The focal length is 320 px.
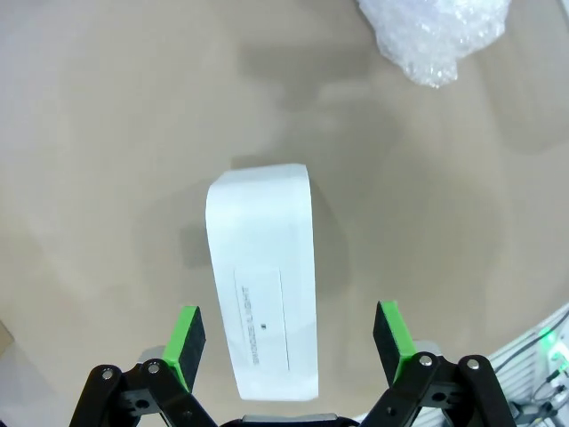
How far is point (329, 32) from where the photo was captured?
0.571ft

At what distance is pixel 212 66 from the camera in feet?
0.59

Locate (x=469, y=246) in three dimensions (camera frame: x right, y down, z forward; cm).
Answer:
(14.1, 2.1, 22.0)

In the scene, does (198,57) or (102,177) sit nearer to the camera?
(198,57)

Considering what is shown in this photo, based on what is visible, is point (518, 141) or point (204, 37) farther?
point (518, 141)

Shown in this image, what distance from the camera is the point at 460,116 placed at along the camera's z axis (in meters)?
0.19

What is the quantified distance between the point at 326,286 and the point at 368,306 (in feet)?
0.13

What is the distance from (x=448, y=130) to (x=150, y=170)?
20.0 cm

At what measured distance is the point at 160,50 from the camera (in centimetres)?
17.5

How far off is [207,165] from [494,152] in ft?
0.66

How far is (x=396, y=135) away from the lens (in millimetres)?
195

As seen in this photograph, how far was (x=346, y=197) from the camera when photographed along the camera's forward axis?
0.679 feet

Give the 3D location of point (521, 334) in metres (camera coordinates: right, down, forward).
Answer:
(0.243, 0.118, 0.255)

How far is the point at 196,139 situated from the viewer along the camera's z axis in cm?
19.4

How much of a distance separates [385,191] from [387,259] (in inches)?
1.94

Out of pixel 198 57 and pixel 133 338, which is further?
pixel 133 338

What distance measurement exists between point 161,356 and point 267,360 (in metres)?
0.07

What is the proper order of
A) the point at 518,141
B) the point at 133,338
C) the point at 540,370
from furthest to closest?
the point at 540,370 → the point at 133,338 → the point at 518,141

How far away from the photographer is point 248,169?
188 mm

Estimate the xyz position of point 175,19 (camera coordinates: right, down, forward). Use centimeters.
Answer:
(-6.9, -12.6, 16.9)

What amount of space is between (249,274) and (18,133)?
219 millimetres

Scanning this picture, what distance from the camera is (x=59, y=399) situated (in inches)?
11.00

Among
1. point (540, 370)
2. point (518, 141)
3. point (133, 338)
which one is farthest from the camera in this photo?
point (540, 370)
